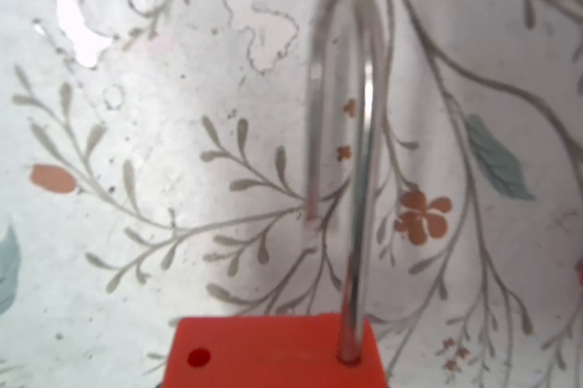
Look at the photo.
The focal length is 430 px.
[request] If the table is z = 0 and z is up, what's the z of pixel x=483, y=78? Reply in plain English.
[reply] Its height is 0 millimetres.
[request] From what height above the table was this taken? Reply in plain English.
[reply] The camera is at 94 millimetres.
